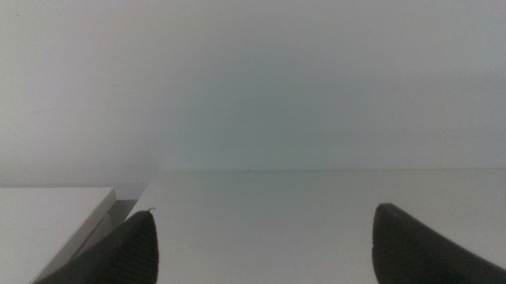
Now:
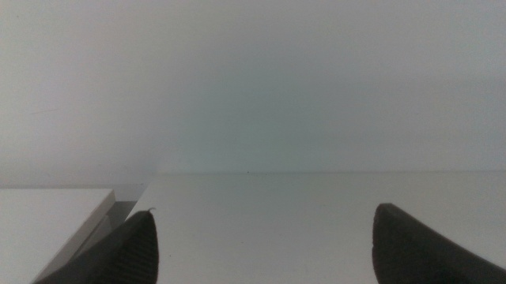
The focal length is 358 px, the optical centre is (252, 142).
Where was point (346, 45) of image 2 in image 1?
[347, 43]
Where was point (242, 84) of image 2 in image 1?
[242, 83]
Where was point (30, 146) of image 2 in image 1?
[30, 145]
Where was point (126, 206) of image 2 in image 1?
[126, 204]
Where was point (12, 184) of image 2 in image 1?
[13, 183]
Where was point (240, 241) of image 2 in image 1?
[241, 239]
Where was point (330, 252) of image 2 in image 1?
[331, 250]
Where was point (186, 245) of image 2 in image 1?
[187, 244]
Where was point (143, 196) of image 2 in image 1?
[144, 195]
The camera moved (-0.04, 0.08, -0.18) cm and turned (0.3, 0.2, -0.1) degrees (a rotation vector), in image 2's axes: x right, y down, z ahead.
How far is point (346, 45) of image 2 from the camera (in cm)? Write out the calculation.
Same point in image 1: (347, 43)
Lens distortion: small
Corrected for the turn = (347, 43) rotated by (-0.3, -0.2, 0.1) degrees = (346, 45)
Shift in x = 346 − 346 = 0 px, too small to triangulate
Depth by eye ≈ 58.0 cm
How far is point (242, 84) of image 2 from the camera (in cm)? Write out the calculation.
Same point in image 1: (242, 83)
Lens distortion: small
Corrected for the turn = (242, 83) rotated by (-0.3, -0.2, 0.1) degrees = (241, 85)
Shift in x = 241 − 242 = -1 px, too small to triangulate
Depth by eye ≈ 60.9 cm
